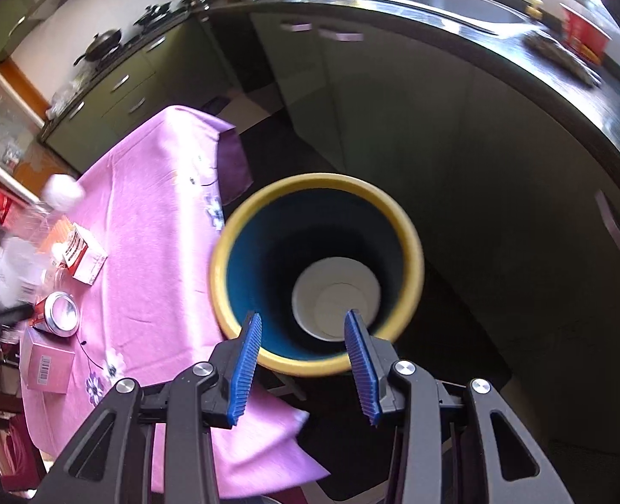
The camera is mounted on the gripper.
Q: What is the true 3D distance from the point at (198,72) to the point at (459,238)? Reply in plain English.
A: ~175.5 centimetres
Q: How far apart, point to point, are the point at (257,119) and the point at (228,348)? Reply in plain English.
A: Looks like 154.2 centimetres.
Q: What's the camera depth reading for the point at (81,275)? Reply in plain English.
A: Maybe 25.0 centimetres.
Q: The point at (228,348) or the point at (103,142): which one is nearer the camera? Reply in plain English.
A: The point at (228,348), I think.
